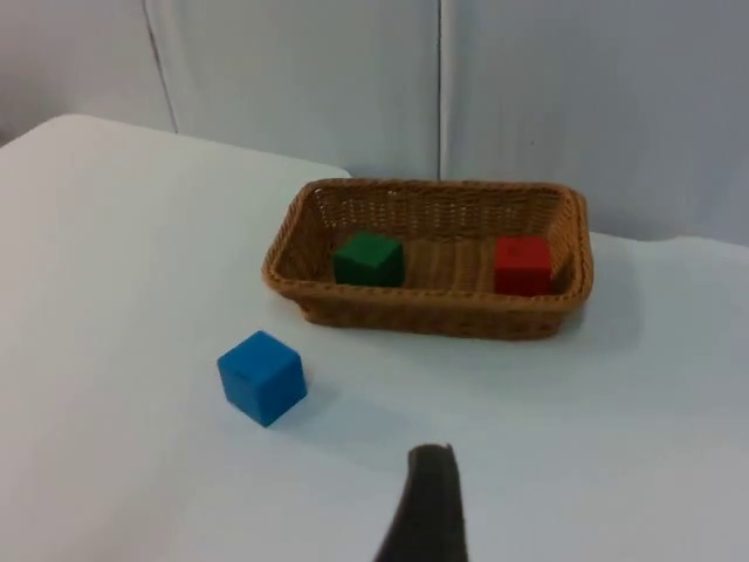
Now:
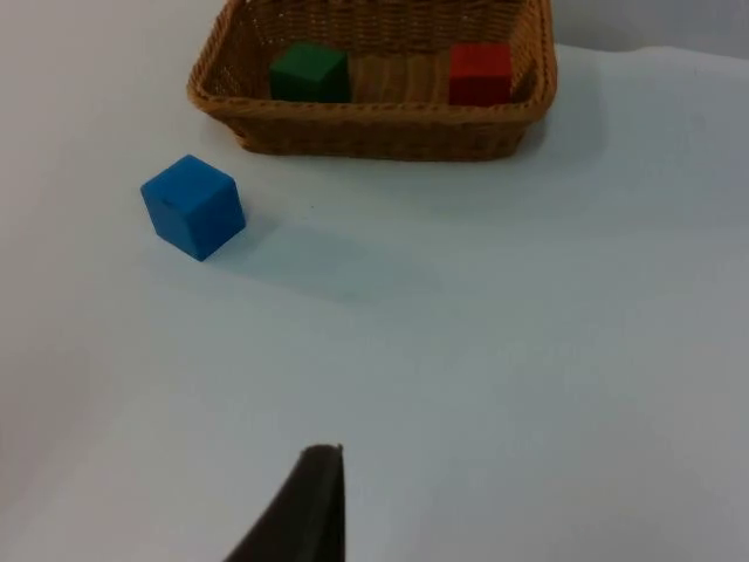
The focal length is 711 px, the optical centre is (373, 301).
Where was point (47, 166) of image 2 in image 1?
[131, 332]
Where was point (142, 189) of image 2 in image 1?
[218, 362]
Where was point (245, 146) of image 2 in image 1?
[308, 319]
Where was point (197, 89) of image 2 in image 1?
[270, 272]
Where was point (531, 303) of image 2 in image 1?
[574, 485]
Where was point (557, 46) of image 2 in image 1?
[592, 237]
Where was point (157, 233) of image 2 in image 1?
[227, 400]
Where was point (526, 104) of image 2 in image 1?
[565, 296]
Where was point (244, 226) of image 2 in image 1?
[305, 395]
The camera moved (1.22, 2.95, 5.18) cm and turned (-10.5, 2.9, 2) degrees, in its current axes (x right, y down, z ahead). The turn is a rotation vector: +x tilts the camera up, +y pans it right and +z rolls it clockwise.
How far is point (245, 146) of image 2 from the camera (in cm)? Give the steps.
Match in image 1: (308, 319)
Lens distortion: small
Corrected for the turn = (308, 319) rotated by (10.5, -2.9, -2) degrees = (269, 190)
Shift in y = 190 - 146 = 44 px
Pixels from centre = 190 - 301 = -111 px
Depth = (focal length * move down - pixels from centre * move ahead) / shift = (711 * 2.95 - (-111) * 5.18) / 44 = (2097.45 - (-574.98)) / 44 = 2672.43 / 44 = 60.7 cm
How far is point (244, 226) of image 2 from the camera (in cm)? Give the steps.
Match in image 1: (305, 395)
Lens distortion: small
Corrected for the turn = (305, 395) rotated by (10.5, -2.9, -2) degrees = (270, 267)
Shift in y = 267 - 226 = 41 px
Pixels from centre = 267 - 301 = -34 px
Depth = (focal length * move down - pixels from centre * move ahead) / shift = (711 * 2.95 - (-34) * 5.18) / 41 = (2097.45 - (-176.12)) / 41 = 2273.57 / 41 = 55.5 cm
